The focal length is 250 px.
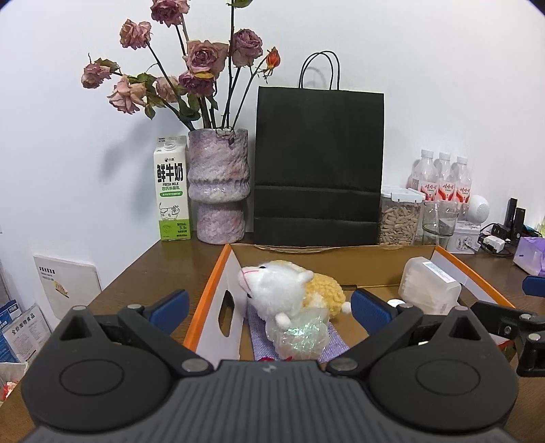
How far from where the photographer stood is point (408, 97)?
513 millimetres

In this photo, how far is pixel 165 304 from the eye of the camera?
0.113m

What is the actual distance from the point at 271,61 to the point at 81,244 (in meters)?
0.822

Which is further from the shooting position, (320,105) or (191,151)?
(191,151)

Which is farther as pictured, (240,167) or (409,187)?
(409,187)

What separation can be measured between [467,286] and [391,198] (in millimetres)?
263

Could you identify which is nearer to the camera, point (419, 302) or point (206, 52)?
point (419, 302)

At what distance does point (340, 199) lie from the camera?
49.3 centimetres

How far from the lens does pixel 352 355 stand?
0.210 ft

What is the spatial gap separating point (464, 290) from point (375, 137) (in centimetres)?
32.5

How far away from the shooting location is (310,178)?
488 millimetres

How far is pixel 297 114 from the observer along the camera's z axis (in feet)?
1.499

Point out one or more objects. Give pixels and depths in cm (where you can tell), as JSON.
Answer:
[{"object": "black paper bag", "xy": [318, 163], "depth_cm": 47.9}, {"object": "purple cloth", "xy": [335, 342], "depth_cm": 25.2}, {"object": "open cardboard box", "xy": [218, 272], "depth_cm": 27.6}, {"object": "milk carton", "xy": [172, 187], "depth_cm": 52.4}, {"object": "clear plastic container", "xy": [429, 286]}, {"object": "iridescent plastic bag", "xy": [301, 335], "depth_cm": 21.1}]

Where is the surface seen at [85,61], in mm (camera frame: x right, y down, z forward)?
(-589, -529, 512)

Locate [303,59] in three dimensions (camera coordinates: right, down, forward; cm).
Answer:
(7.7, -40.0, 50.7)

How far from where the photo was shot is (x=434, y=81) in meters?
0.487

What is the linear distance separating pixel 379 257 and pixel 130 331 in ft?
1.153

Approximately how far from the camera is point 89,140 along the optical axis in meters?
0.595
